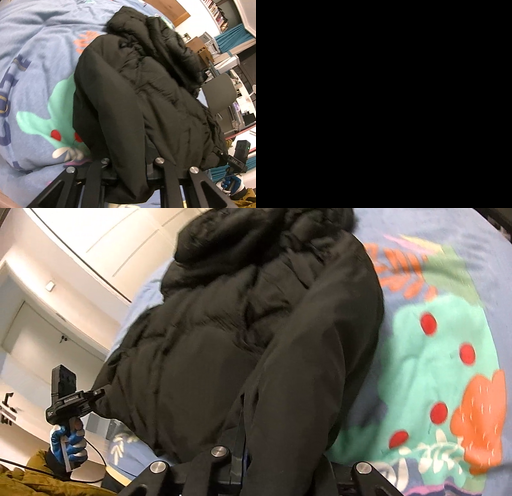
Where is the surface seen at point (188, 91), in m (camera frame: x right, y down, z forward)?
(0.215, -0.047, 0.366)

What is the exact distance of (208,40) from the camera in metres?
1.447

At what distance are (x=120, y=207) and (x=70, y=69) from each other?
0.815 feet

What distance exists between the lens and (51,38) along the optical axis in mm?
189

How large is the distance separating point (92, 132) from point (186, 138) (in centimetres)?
20.1

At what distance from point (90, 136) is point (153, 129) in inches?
3.87

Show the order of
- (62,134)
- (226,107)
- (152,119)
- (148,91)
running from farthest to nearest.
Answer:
(226,107) > (148,91) > (152,119) > (62,134)

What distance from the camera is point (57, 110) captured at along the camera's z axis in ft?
0.508

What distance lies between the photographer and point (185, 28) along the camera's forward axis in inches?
62.62

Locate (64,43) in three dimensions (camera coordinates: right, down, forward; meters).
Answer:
(-0.149, -0.140, 0.206)

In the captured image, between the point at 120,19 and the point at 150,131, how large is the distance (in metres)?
0.321

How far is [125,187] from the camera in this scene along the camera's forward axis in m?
0.070

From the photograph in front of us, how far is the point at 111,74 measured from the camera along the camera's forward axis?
104mm

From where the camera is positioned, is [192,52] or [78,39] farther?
[192,52]

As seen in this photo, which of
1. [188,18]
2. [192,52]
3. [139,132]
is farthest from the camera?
[188,18]

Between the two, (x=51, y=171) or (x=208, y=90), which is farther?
(x=208, y=90)

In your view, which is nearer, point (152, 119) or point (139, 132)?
point (139, 132)

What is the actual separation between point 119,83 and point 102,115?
33 mm

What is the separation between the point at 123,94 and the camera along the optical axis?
0.099 m

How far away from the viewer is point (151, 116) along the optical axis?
0.185 metres

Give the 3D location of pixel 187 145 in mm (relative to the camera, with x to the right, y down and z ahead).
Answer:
(136, 94, 221)

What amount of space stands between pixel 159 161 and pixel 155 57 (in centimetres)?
29.9

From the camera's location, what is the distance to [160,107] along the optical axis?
205 mm
